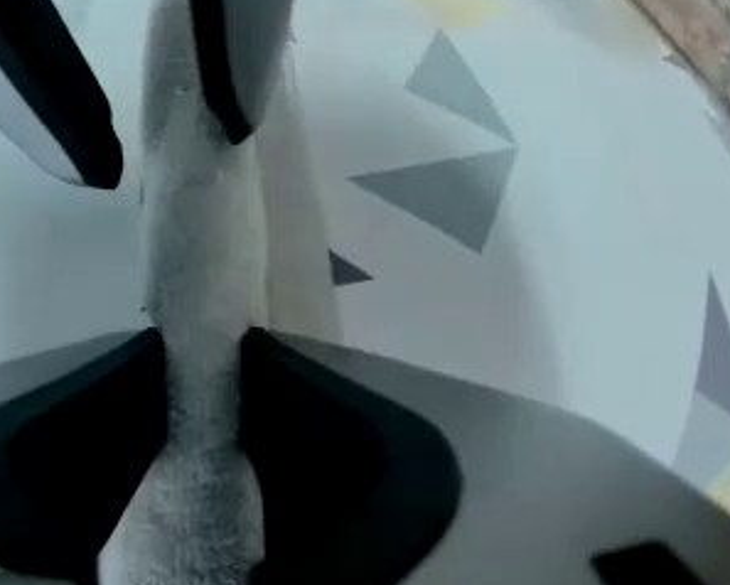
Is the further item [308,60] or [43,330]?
[308,60]

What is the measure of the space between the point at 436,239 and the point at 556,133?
9.2 centimetres

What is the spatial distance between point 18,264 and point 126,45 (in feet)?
0.450

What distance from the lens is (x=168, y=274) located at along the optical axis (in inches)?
3.91

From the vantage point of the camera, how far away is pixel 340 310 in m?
0.138

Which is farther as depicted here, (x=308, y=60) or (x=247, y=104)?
(x=308, y=60)

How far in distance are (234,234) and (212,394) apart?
0.048 m

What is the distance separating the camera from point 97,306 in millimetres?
117

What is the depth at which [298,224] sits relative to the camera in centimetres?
14.2

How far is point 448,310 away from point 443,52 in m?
0.135

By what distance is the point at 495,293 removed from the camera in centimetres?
15.2

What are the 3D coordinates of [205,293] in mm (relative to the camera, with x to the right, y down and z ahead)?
(-45, 2, 103)

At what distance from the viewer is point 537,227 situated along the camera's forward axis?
0.163 m

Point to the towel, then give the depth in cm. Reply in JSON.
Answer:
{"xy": [200, 247], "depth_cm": 10.1}

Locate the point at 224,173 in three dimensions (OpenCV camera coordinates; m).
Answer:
(-0.041, -0.035, 0.103)

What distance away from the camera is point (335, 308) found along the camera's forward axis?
13.8cm

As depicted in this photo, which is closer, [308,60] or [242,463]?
[242,463]

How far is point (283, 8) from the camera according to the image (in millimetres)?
64
